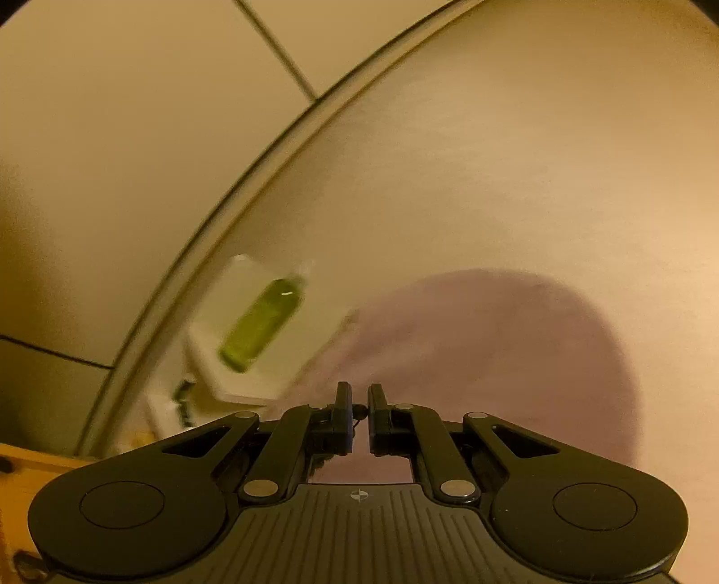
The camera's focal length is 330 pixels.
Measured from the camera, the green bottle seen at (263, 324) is 43 cm away.
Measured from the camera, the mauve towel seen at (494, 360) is 33 cm away.
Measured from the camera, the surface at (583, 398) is 29 cm away.
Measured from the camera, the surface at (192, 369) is 46 cm away.
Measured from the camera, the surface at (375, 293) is 43 cm away.
